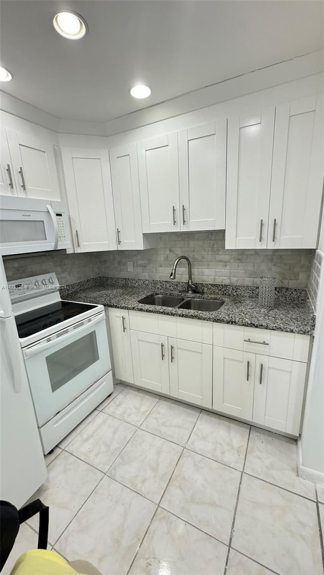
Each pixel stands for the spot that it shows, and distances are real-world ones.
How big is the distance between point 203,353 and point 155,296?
0.82 metres

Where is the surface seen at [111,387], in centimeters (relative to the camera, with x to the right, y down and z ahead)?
(-49, 97, 220)

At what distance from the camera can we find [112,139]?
2062 millimetres

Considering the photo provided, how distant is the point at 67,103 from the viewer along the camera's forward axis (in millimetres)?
1706

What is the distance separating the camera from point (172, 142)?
1.79 m

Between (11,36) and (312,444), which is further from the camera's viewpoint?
(312,444)

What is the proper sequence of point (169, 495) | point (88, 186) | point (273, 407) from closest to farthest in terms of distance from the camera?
point (169, 495) < point (273, 407) < point (88, 186)

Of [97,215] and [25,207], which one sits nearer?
[25,207]

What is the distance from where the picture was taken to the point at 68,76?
1.40 m

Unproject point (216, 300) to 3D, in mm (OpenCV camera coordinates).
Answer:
(501, 118, 2078)

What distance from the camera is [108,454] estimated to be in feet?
5.32

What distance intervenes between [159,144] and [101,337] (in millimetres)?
1693

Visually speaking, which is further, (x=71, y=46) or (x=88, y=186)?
(x=88, y=186)

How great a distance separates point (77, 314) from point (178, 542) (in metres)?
1.47

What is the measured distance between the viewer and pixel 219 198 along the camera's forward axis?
1.71 m

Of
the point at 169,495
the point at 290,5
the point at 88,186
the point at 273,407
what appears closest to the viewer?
the point at 290,5

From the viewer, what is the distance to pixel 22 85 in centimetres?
147

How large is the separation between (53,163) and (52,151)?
89 mm

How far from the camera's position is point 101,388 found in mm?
2062

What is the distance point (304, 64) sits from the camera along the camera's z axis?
1.35 metres

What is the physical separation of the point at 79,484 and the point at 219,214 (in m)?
2.07

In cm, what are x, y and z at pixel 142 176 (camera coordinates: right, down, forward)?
(-17, -97, 198)

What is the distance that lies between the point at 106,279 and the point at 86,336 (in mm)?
1061
